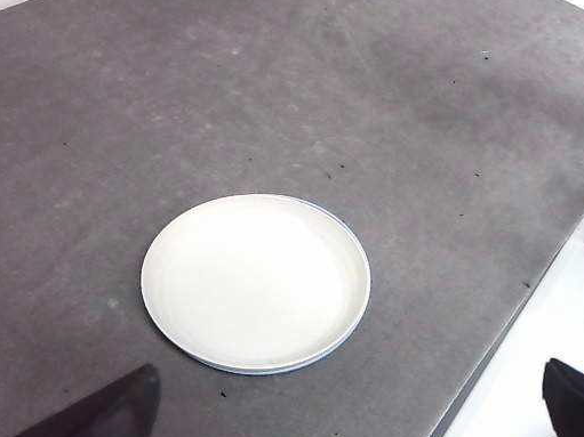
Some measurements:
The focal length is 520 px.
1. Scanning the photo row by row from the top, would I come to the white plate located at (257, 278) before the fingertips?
yes
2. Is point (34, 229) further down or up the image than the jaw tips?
up
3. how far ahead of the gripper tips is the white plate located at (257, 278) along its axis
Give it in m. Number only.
0.357
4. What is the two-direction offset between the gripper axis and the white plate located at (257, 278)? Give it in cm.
left by 9.4 / down by 13.0
